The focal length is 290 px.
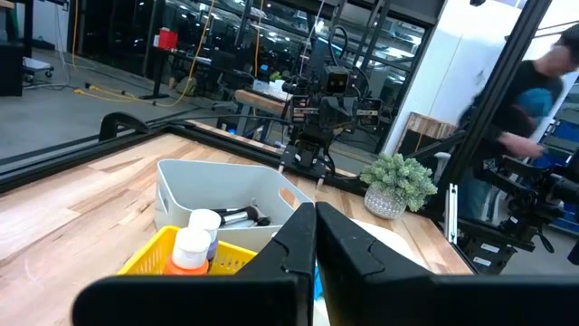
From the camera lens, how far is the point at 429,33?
14.393 ft

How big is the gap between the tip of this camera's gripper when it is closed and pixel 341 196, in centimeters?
62.1

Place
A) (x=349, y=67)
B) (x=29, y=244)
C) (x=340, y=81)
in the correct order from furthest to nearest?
(x=349, y=67), (x=340, y=81), (x=29, y=244)

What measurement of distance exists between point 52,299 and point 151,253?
0.288 feet

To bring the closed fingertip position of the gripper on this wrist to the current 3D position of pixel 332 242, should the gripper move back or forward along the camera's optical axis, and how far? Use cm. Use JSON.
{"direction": "back", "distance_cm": 3.1}

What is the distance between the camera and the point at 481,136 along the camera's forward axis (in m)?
0.690

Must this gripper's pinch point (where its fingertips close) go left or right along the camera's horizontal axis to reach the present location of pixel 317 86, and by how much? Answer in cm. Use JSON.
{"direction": "right", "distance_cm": 4.4}

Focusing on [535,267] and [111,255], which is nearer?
[111,255]

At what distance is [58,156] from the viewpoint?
451 mm

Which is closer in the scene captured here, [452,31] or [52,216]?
[52,216]

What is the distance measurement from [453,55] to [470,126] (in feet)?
14.519

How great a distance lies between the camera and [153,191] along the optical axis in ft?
1.556

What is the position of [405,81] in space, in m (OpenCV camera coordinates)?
(1.809, -1.330, 4.614)

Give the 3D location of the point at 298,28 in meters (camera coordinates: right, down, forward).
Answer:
(0.096, -1.963, 4.167)

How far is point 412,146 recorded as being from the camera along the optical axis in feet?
15.758

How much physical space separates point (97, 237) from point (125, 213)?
0.061 metres

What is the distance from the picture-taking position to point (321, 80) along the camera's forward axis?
60.0 cm

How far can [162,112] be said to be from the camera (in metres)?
4.065

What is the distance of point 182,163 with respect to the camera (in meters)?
0.419

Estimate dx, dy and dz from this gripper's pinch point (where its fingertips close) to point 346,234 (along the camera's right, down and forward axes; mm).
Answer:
(4, -1, -33)

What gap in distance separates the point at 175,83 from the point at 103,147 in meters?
4.874

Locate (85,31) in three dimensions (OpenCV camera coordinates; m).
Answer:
(-3.449, -2.258, 4.852)

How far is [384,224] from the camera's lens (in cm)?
64.1

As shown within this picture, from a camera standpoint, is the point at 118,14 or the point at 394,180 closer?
the point at 394,180

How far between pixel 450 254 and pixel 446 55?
462.3 cm

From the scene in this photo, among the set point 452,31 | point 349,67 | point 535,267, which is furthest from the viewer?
point 452,31

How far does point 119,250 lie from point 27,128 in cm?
300.8
